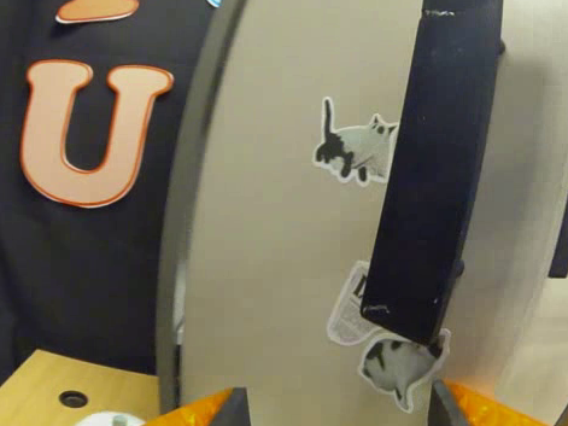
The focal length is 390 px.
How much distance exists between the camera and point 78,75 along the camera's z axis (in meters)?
0.64

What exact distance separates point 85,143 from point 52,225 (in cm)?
19.8

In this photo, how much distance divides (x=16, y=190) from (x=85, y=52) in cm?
33.9

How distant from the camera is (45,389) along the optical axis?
57.8 centimetres

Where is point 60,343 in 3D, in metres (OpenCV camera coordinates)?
(-0.525, 0.331, 0.735)

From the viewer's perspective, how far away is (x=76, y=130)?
660 millimetres

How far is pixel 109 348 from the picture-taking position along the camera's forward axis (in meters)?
0.75

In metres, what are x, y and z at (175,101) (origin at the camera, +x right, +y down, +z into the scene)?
(-0.209, -0.233, 0.678)

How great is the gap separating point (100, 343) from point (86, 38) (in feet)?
2.37

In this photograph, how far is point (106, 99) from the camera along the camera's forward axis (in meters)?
0.66

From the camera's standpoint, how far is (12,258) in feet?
2.24

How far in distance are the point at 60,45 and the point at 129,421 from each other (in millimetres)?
751

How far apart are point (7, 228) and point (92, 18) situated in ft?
1.69

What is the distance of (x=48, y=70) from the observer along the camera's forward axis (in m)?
0.62

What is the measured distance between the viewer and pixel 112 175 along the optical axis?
688mm

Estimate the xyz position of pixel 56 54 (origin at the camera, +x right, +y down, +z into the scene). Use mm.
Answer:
(-477, -356, 623)

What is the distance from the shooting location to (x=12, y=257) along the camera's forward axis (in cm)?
68.3

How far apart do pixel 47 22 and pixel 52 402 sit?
2.753 feet
